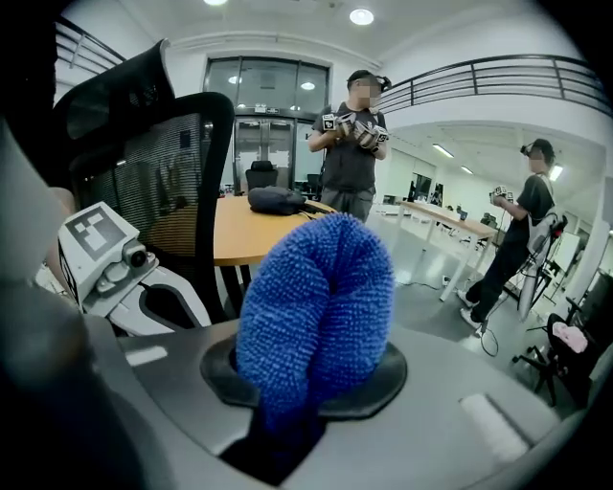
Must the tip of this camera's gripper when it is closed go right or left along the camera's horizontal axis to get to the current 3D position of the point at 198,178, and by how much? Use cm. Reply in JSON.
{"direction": "left", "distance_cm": 16.9}

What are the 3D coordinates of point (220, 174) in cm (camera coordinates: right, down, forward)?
(-14.4, -11.0, 21.0)

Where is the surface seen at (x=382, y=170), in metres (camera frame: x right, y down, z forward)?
(2.530, -2.321, 4.248)

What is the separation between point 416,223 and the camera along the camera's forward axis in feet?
12.848

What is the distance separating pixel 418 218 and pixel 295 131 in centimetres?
504.6

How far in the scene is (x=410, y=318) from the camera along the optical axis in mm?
951

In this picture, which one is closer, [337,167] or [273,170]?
[337,167]

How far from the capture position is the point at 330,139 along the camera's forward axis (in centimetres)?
78.2

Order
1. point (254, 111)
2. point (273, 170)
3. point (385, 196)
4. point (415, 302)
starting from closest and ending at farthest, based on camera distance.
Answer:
point (415, 302)
point (273, 170)
point (254, 111)
point (385, 196)

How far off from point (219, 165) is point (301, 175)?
14.192 feet

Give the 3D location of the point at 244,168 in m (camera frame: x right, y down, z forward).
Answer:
(-1.728, -1.990, 3.622)

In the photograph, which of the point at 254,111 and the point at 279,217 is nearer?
the point at 279,217

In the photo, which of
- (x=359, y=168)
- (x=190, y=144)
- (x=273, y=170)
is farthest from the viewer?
(x=273, y=170)

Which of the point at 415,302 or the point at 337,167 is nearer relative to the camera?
the point at 337,167

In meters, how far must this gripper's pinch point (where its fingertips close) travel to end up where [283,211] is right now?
0.594

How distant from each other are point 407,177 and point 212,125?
6.233 metres

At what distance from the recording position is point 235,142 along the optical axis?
10.584ft

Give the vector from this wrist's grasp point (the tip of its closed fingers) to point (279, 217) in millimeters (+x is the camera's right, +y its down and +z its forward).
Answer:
(-117, -155, 535)

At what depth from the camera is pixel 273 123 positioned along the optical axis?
3.281 m

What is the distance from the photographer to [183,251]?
0.678ft

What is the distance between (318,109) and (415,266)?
4.690 metres

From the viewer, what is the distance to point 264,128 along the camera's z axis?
329.6 centimetres

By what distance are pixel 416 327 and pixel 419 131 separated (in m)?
4.083

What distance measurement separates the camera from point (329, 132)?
0.746 metres

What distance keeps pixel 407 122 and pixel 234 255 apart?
4149 mm

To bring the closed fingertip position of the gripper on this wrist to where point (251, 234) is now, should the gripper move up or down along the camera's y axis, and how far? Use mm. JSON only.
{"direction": "up", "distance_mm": 71}

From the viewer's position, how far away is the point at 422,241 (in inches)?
94.92
